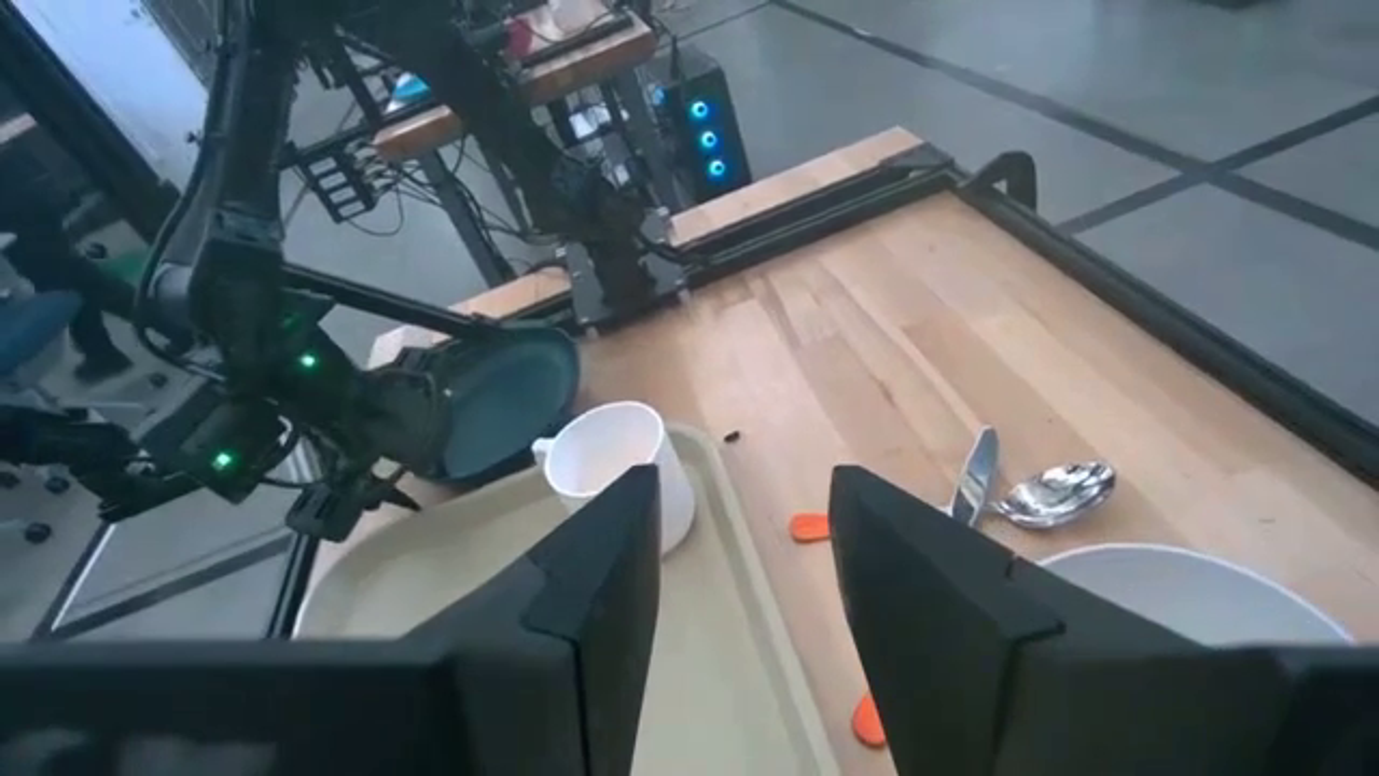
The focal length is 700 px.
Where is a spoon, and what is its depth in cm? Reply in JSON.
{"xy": [1056, 496], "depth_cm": 42.0}
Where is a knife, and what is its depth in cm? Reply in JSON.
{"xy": [979, 470], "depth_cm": 46.5}
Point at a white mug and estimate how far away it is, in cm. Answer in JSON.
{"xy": [615, 438], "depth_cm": 50.1}
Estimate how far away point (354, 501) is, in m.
0.54
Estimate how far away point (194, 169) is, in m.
0.45
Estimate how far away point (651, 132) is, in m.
2.43
